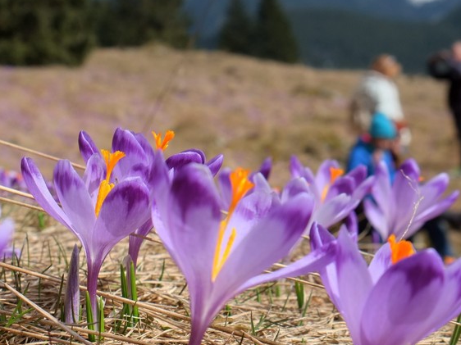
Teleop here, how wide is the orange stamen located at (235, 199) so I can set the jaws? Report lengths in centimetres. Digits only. 0.5
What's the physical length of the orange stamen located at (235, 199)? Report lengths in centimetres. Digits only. 3.3
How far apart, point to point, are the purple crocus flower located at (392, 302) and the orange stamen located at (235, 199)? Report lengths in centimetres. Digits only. 5.2
